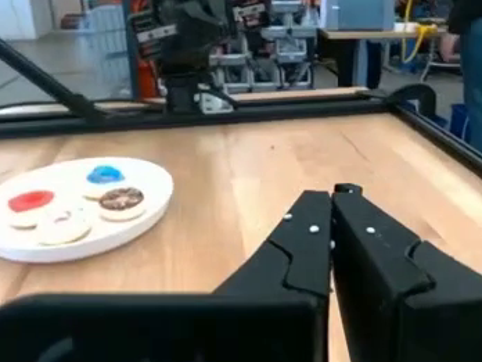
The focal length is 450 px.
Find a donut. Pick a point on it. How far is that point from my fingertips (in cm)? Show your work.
Where the fingertips would meet: pixel (327, 200), depth ≈ 10.9 cm
Donut: pixel (121, 200), depth ≈ 46.1 cm
Forward = object depth − fingertip depth = 46.1 − 10.9 = 35.2 cm
Right of the fingertips ≈ -17.9 cm
Down from the fingertips ≈ 6.0 cm
Total distance = √(forward² + right² + down²) = √(35.2² + (-17.9)² + 6.0²) = 39.9 cm
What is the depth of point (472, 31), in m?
1.61
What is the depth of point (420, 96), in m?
0.81
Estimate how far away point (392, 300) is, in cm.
6.1
